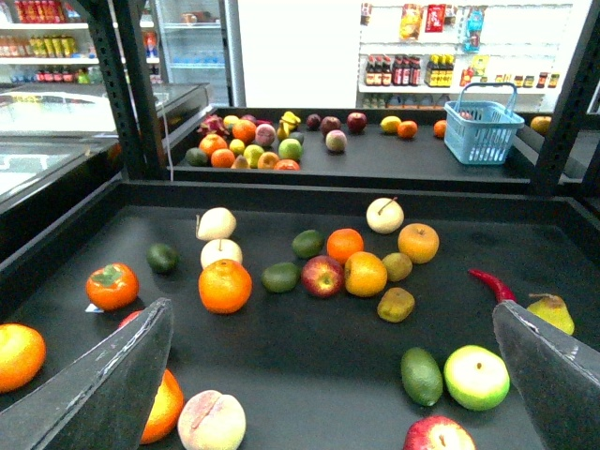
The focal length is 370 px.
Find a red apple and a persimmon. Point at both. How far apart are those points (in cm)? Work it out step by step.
Red apple: pixel (323, 276), depth ~ 70.4 cm
Persimmon: pixel (112, 286), depth ~ 66.2 cm
Gap in the image plane ~ 38.0 cm
Depth gap = 70.4 - 66.2 = 4.2 cm
Total distance = sqrt(gap in the image plane**2 + depth gap**2) = sqrt(38.0**2 + 4.2**2) = 38.2 cm
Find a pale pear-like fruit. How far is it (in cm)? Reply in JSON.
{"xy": [217, 222], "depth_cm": 86.4}
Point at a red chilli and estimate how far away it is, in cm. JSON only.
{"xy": [491, 284], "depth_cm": 72.8}
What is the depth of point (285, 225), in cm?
95.5
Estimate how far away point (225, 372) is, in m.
0.586
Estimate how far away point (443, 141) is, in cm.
148.8
